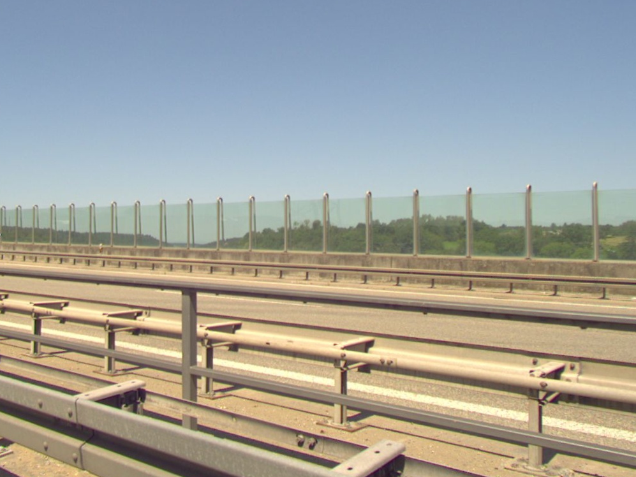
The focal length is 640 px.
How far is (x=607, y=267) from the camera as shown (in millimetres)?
21979

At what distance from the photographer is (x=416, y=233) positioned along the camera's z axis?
83.3 feet

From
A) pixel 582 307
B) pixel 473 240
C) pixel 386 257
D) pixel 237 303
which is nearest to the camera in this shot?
pixel 237 303

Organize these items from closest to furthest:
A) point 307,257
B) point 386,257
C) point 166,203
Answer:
point 386,257, point 307,257, point 166,203

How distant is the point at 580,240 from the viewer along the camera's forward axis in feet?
73.7

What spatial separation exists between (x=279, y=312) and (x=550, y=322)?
5789 mm

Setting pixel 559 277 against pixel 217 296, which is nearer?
pixel 217 296

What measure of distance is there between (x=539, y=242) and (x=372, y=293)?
5.82 meters

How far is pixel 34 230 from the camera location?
3871 centimetres

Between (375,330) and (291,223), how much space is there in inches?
651

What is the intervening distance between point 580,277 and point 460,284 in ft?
12.6

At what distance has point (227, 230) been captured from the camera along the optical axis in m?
30.7

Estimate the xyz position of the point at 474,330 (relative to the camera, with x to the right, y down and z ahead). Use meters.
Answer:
(2.89, 1.67, 12.84)

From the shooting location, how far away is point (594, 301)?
824 inches

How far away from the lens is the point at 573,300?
2116 cm

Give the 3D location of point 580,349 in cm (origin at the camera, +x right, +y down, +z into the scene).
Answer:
(393, 164, 1065)

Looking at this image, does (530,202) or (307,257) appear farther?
(307,257)

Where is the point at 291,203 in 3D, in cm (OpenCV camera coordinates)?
(-122, -149, 2836)

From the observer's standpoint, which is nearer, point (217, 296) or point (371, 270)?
point (217, 296)

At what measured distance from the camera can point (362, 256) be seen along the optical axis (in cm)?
2657

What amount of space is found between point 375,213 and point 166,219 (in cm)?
1197

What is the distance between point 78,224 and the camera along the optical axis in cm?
3653

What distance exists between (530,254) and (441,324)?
1067 cm
